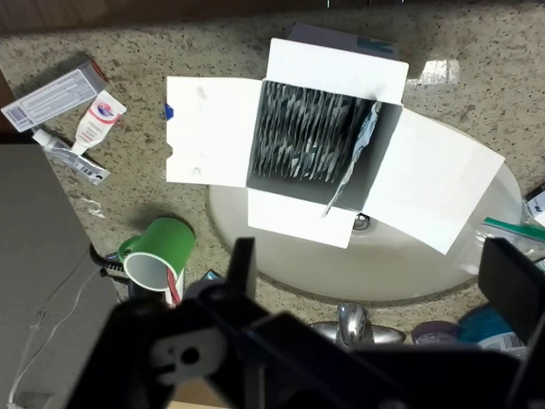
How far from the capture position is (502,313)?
0.140 m

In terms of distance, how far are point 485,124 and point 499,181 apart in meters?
0.080

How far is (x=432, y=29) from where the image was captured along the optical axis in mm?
397

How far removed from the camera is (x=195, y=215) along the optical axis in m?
0.608

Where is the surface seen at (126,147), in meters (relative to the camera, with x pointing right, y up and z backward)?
(-0.193, 0.075, -0.559)

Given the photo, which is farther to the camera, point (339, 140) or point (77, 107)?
point (77, 107)

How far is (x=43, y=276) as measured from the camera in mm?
962

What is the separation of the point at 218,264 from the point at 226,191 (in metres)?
0.140

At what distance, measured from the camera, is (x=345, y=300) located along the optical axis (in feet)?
2.216

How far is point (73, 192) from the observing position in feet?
2.070

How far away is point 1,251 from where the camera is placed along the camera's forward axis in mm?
1060

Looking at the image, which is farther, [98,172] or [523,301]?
[98,172]

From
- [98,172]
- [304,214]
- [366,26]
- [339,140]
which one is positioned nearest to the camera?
[339,140]

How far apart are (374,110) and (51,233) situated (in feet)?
3.423

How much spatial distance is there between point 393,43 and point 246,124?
7.59 inches

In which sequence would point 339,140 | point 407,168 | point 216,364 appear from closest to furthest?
point 216,364 < point 407,168 < point 339,140

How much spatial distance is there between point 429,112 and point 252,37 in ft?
0.673

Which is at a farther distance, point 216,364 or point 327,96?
point 327,96

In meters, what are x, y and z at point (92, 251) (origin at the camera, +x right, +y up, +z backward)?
(-0.303, -0.079, -0.714)

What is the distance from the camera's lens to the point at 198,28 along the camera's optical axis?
44.2cm

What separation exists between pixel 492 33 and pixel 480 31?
11 mm

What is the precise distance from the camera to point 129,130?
541mm

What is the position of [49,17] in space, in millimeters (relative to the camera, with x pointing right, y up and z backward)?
(-719, 605, -1378)
